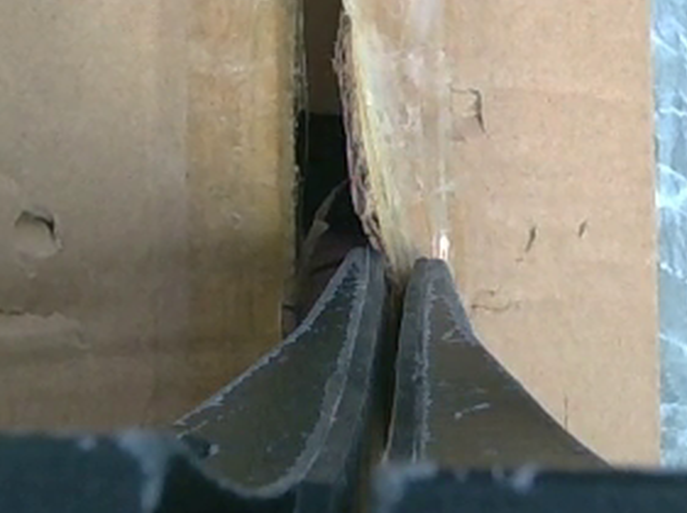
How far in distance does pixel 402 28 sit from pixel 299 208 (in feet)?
0.110

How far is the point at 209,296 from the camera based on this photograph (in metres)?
0.142

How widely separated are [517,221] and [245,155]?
51 mm

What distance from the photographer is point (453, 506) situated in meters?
0.034

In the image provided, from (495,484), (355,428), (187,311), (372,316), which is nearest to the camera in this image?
(495,484)

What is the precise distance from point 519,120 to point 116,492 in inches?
5.54

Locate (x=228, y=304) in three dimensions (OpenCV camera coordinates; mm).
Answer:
(-16, 7, 144)

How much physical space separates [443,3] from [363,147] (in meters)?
0.032

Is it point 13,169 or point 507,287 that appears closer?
point 13,169

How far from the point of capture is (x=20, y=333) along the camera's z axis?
0.129 metres

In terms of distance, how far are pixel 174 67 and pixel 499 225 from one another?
0.061 meters

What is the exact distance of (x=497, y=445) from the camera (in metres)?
0.079

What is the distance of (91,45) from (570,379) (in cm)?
10.0

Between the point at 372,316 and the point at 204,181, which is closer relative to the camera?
the point at 372,316

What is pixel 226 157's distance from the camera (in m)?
0.143

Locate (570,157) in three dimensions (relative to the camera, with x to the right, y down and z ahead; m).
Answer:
(0.042, -0.018, 0.174)

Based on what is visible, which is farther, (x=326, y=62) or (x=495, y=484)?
(x=326, y=62)

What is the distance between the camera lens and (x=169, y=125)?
5.45 inches

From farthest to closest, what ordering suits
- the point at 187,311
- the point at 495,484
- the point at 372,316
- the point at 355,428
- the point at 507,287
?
1. the point at 507,287
2. the point at 187,311
3. the point at 372,316
4. the point at 355,428
5. the point at 495,484

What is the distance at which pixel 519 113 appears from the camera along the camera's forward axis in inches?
6.58

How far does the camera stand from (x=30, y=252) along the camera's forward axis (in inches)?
5.10

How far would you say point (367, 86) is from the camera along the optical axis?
0.148 metres

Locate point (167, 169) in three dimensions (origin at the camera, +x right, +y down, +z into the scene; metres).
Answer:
(-0.025, -0.013, 0.138)
